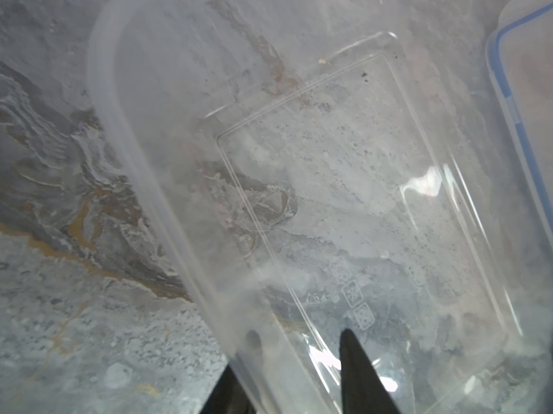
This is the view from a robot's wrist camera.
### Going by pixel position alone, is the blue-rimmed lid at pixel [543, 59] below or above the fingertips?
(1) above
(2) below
1

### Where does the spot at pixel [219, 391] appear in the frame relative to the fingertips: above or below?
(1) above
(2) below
2

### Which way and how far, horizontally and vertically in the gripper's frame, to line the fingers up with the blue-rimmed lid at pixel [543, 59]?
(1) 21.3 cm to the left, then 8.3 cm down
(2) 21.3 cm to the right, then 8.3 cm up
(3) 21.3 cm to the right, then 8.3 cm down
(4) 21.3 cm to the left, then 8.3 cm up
2

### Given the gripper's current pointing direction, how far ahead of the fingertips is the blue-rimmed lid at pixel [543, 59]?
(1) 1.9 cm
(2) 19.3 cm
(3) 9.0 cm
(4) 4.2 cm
2

